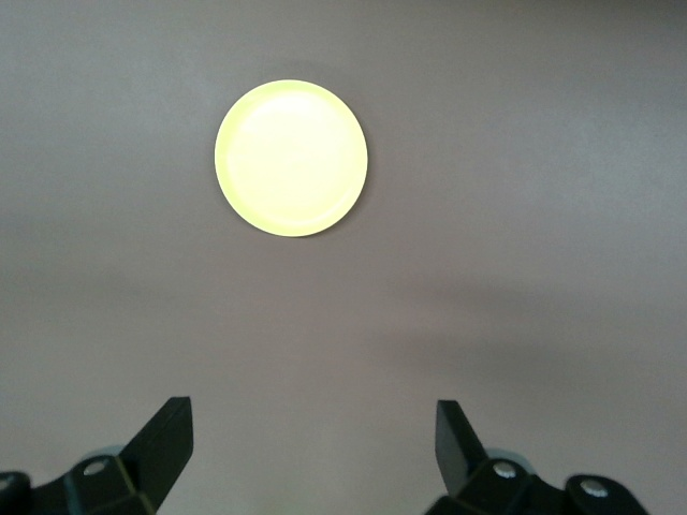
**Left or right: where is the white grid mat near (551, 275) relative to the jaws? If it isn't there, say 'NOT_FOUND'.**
NOT_FOUND

